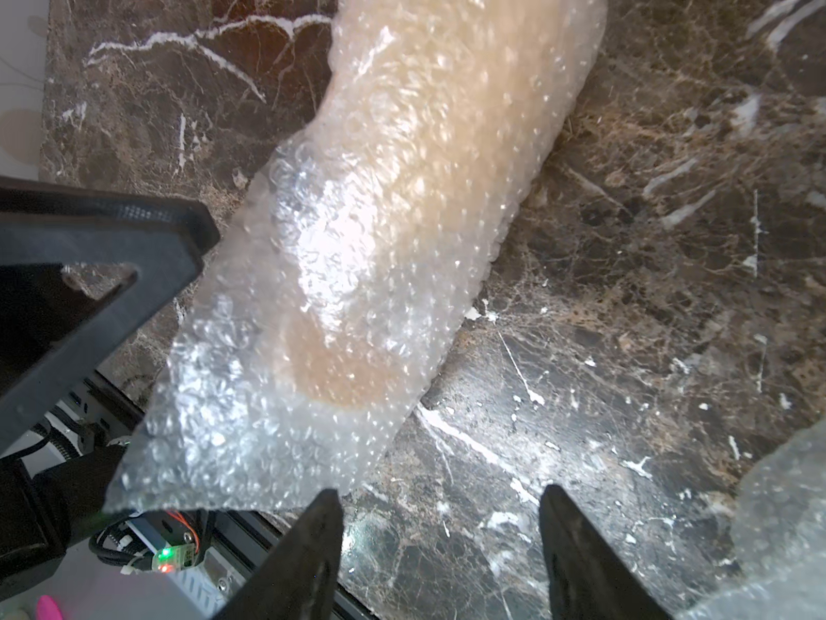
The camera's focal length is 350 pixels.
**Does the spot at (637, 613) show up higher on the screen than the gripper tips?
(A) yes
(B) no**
B

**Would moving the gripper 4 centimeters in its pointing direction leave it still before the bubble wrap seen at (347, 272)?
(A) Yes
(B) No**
A

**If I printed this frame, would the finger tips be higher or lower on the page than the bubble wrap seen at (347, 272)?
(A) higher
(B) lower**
B

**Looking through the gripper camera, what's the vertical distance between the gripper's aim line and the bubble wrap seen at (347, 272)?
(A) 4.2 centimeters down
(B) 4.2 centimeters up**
B

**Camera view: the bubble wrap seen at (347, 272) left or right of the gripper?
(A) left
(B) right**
A

